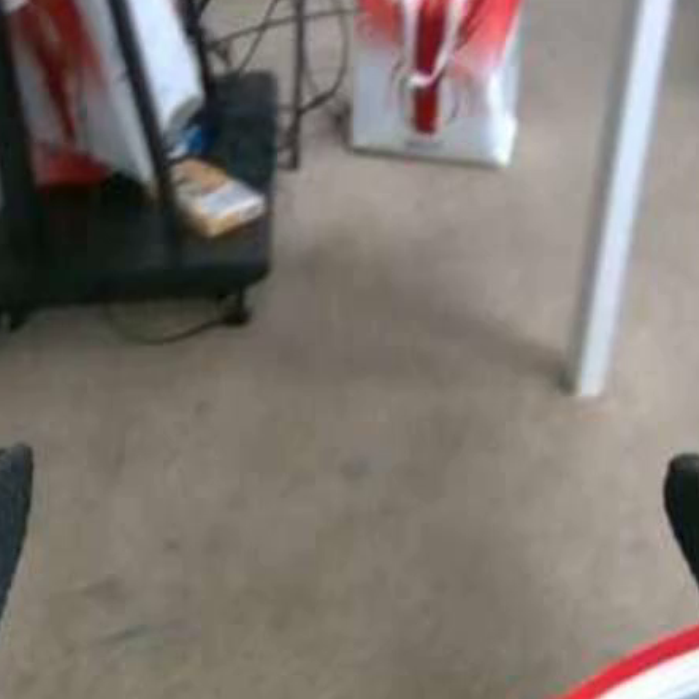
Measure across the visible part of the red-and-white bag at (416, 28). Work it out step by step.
True size ≈ 26.7 cm
Edges: (357, 23), (518, 38)
Size in pixels = √((518 - 357)² + (38 - 23)²) = 162 px
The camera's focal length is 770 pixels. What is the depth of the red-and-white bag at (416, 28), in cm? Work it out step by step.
Distance = focal length · true size / size in pixels = 770 · 26.7 / 162 = 126.9 cm
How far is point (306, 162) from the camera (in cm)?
138.4
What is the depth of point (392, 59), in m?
1.307
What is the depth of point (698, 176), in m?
1.279
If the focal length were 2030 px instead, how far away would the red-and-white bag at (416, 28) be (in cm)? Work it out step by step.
Distance = focal length · true size / size in pixels = 2030 · 26.7 / 162 = 334.6 cm
